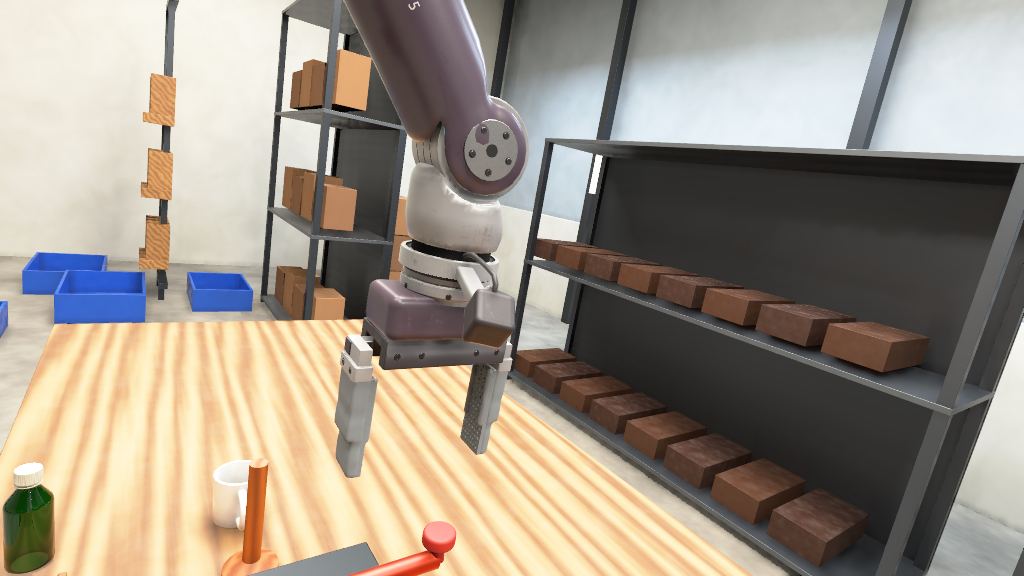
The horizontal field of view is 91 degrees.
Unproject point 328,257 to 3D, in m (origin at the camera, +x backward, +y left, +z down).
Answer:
(-4.726, 1.703, -0.283)

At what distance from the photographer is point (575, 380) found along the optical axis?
334.0 cm

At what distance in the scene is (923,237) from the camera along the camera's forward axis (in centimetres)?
223.2

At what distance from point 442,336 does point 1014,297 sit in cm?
257.0

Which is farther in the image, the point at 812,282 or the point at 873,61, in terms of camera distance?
the point at 873,61

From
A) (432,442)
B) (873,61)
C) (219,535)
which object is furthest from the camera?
(873,61)

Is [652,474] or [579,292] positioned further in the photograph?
[579,292]

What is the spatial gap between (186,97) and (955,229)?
6.056 meters

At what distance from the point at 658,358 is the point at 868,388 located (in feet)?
3.900

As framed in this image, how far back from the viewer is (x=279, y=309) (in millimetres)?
4195

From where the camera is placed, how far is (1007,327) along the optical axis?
198.5 centimetres

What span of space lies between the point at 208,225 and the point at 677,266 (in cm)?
481.8

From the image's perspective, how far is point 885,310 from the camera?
233.9 cm

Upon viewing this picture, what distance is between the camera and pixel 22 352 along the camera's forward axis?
9.370ft

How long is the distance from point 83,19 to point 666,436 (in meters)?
5.824

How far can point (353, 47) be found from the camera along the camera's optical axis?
4.296 m

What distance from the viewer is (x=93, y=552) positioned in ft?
2.188

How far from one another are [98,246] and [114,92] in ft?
4.781

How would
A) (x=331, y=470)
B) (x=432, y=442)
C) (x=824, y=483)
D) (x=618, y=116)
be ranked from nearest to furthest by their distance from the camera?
(x=331, y=470)
(x=432, y=442)
(x=824, y=483)
(x=618, y=116)

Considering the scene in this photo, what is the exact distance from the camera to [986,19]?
9.929 feet

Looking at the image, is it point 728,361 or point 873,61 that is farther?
point 873,61

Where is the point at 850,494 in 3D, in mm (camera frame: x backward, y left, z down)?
(-2436, -1619, 988)

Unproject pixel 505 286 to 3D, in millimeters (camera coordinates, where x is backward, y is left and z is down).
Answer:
(-6656, 85, -20)
